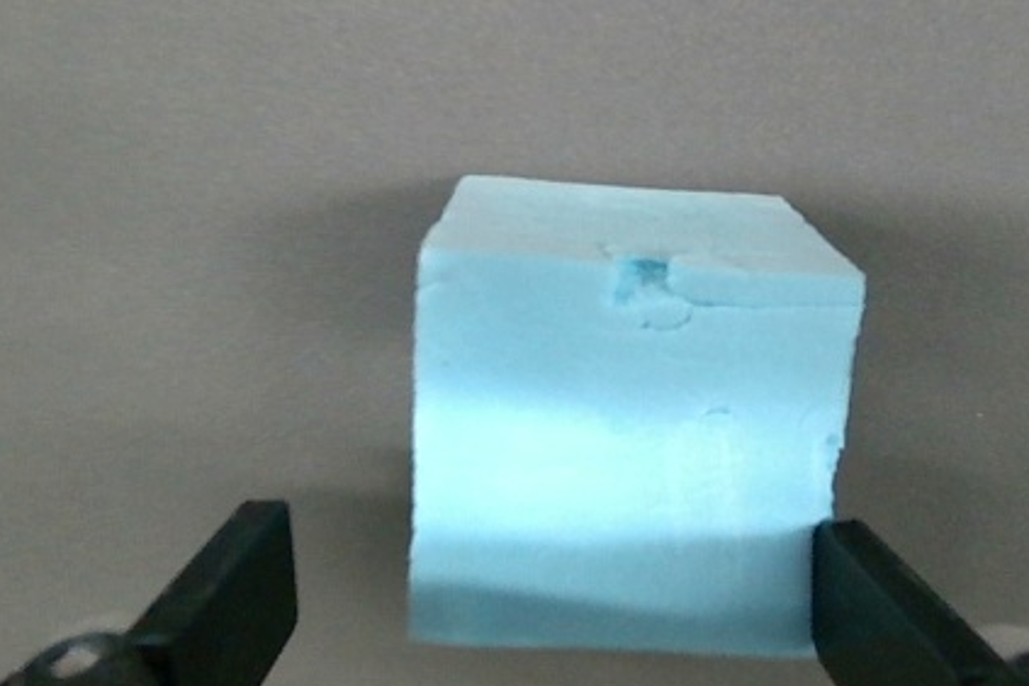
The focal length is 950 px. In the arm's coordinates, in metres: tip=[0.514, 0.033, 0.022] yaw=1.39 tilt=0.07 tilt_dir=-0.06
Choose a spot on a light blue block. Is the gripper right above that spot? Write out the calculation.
Light blue block: pixel (633, 353)
Spot straight below the gripper: (563, 561)
Error right in the picture: about 0.013 m
Error up in the picture: about 0.046 m
Picture right, in the arm's axes = (cos(yaw), sin(yaw)) = (cos(1.39), sin(1.39)) = (0.180, 0.984)
Picture up, in the arm's axes = (-sin(yaw), cos(yaw)) = (-0.984, 0.180)
Move = error right * picture right + error up * picture up = 0.013 * (0.180, 0.984) + 0.046 * (-0.984, 0.180) = (-0.043, 0.021) m
Goal = tip + move = (0.514, 0.033) + (-0.043, 0.021) = (0.471, 0.054) m
Length of the move = sqrt((-0.043)^2 + 0.021^2) = 0.048 m
Lined up (within 0.02 m)? 0.048 >= 0.02, so no
